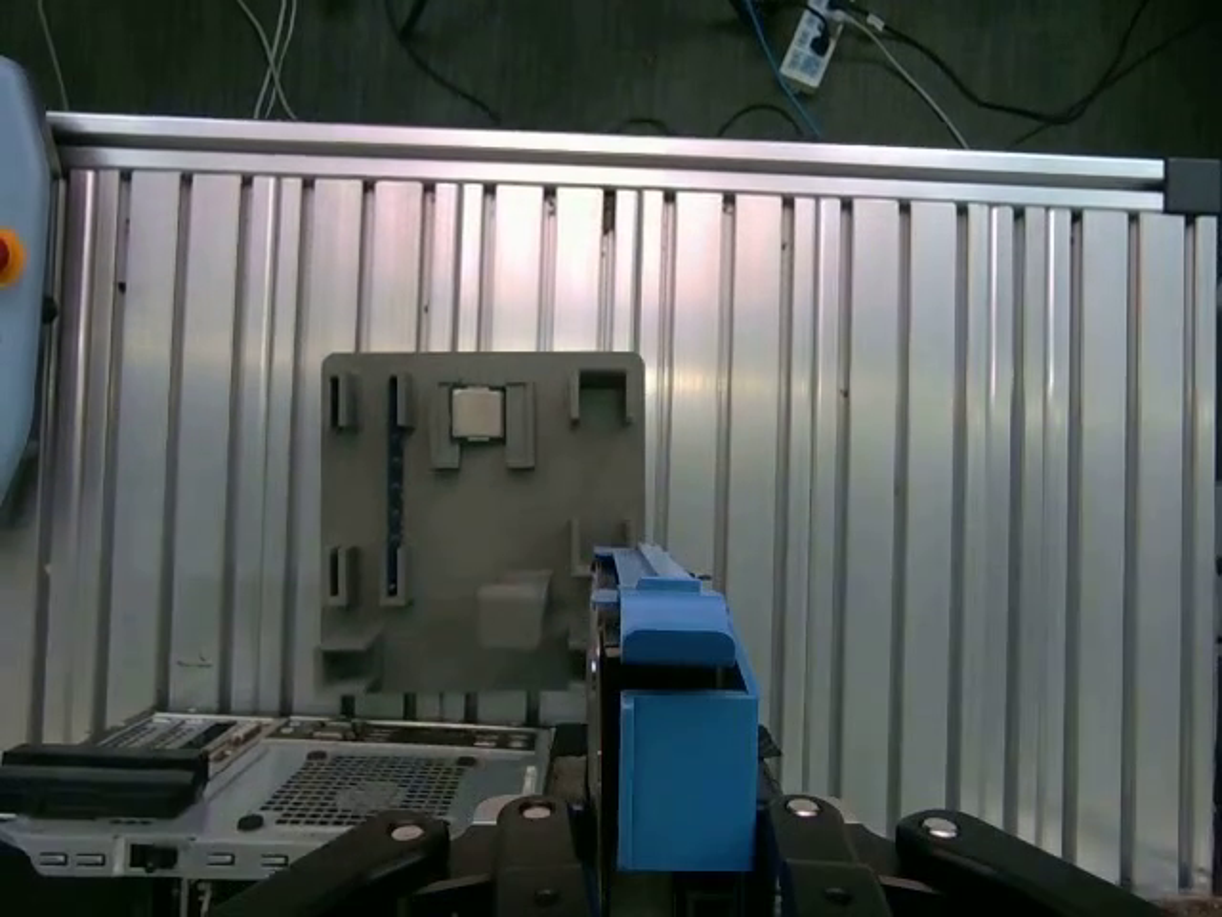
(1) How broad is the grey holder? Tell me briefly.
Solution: Probably around 20.4 cm.
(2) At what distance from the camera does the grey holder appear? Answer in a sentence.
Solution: I'd say 48.7 cm.
